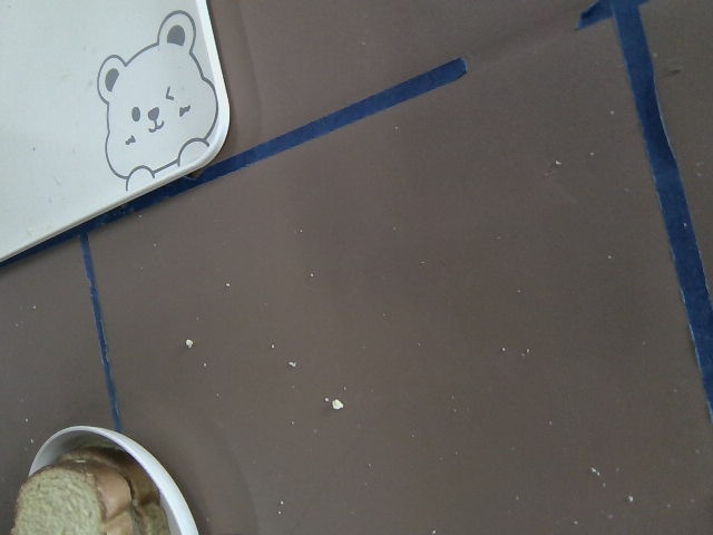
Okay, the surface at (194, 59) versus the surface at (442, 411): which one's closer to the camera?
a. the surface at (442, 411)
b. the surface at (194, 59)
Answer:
a
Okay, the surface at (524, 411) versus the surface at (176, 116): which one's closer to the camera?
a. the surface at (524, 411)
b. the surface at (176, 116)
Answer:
a
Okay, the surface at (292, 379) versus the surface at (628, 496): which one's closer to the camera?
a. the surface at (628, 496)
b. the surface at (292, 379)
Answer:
a
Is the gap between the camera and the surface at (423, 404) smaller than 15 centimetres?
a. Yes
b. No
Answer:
b
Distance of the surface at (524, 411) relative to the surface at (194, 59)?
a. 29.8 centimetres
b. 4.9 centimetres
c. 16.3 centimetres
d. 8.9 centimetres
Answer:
a
